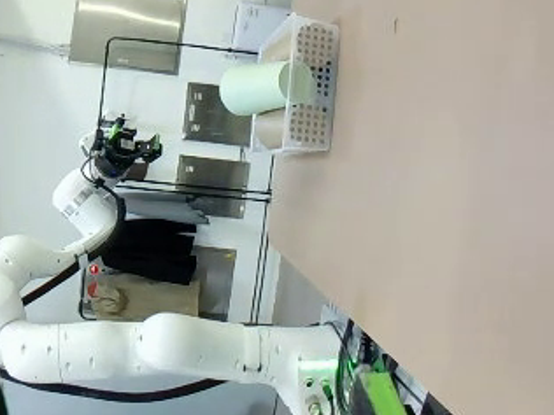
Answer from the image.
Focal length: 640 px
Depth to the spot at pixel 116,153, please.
about 1341 mm

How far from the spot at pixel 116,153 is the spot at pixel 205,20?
about 3086 mm

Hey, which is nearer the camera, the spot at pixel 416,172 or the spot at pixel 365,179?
the spot at pixel 416,172

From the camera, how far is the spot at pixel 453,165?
about 564 mm

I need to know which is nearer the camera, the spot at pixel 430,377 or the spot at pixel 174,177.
the spot at pixel 430,377

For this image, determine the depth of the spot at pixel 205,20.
about 4199 mm

